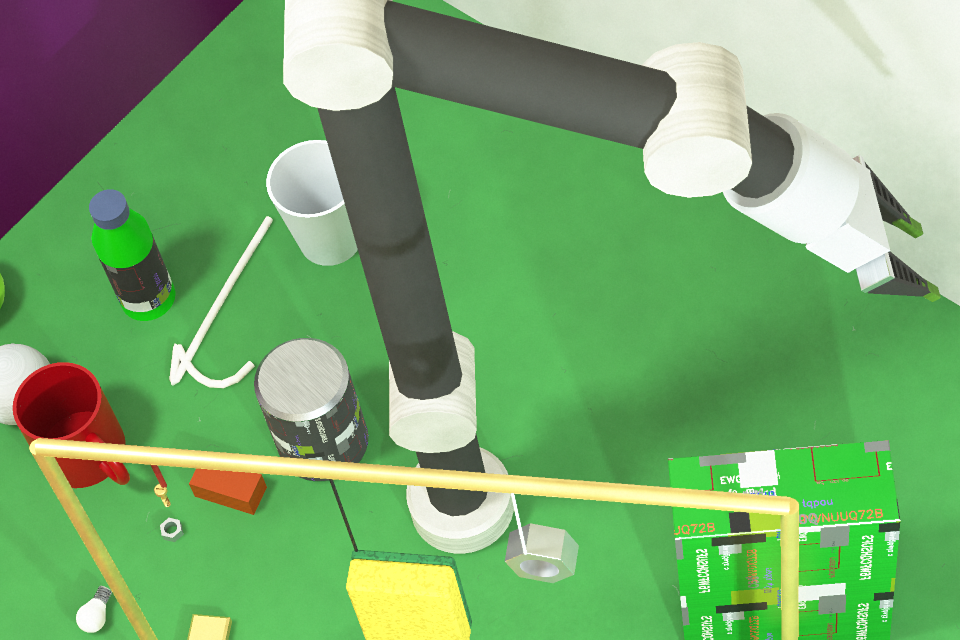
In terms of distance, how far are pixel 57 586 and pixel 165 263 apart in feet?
1.001

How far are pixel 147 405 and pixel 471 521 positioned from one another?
0.308 meters

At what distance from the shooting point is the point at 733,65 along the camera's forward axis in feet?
4.654

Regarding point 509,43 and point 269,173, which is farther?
point 269,173

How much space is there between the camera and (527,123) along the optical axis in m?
2.086

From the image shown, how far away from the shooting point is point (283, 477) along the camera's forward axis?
1.935 metres

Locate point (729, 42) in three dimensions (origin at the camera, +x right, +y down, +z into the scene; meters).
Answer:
(0.195, -0.217, 1.883)

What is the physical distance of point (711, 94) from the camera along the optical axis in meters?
1.396

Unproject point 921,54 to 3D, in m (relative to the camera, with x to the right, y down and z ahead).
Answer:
(0.315, -0.189, 1.715)

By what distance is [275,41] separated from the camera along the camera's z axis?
216.3 centimetres

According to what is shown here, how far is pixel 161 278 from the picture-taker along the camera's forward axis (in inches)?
78.55

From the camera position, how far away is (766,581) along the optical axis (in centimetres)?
170.7

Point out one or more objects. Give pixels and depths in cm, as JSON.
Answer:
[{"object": "nut", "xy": [542, 553], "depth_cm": 149.1}, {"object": "block", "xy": [229, 488], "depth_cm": 190.9}]

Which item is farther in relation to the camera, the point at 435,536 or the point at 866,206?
the point at 435,536

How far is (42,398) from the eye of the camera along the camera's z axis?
1943 millimetres

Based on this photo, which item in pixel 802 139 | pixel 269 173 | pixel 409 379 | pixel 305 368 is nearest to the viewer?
pixel 802 139

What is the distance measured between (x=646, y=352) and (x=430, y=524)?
0.238m

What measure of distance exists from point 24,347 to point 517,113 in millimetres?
705
